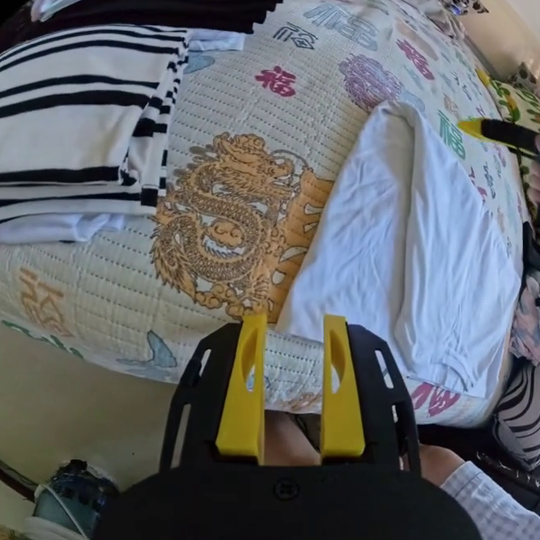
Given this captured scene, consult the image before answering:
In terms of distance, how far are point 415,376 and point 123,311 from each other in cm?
33.3

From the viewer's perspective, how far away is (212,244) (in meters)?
0.18

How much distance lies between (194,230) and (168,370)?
11.3 cm

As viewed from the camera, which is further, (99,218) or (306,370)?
(306,370)

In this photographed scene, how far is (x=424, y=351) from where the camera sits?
0.24m

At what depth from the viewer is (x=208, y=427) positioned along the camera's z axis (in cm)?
6.0

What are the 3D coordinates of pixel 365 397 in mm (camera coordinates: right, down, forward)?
(33, 43, 65)

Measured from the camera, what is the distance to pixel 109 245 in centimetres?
14.7

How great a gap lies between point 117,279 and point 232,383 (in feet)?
0.42

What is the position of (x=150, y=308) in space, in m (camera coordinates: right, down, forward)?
(-0.089, 0.025, 0.156)

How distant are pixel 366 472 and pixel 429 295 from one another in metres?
0.29

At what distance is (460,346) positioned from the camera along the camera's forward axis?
0.28 m

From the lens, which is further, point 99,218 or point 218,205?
point 218,205

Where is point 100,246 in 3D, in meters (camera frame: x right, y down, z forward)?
(-0.124, -0.022, 0.144)

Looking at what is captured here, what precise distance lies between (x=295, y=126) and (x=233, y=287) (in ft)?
0.57

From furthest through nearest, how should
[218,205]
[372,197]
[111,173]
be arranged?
[372,197] → [218,205] → [111,173]

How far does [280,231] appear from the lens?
0.656ft

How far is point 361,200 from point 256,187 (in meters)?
0.11

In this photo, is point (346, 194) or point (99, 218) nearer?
point (99, 218)

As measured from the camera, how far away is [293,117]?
0.697 feet

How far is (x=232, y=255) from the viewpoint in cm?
18.2

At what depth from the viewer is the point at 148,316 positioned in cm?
15.5

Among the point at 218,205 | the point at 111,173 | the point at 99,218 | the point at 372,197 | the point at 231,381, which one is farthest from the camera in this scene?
the point at 372,197
